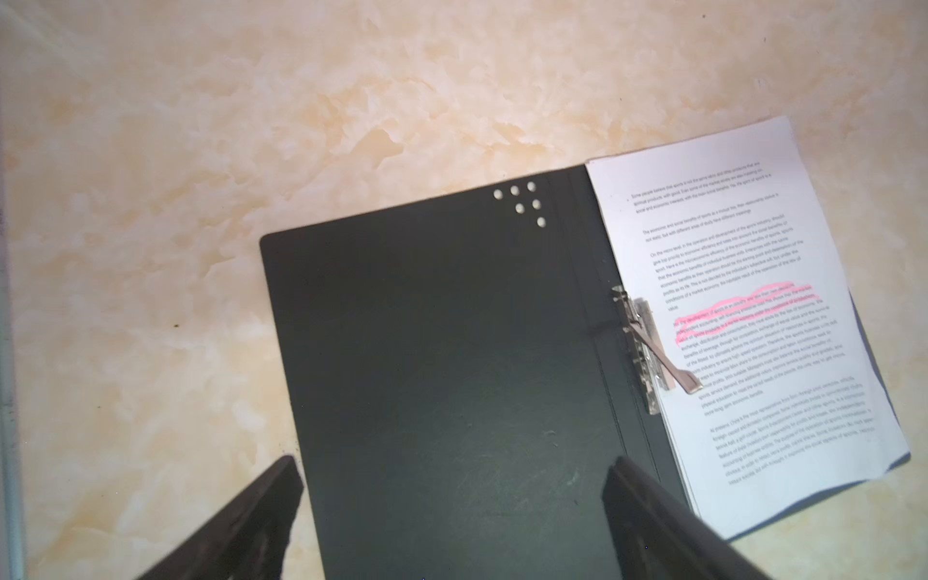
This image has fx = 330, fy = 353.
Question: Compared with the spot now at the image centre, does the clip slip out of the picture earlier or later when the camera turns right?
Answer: Later.

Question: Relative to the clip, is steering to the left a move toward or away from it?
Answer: Away from.

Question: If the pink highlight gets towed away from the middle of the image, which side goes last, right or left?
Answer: Left.

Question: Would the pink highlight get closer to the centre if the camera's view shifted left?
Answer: No.

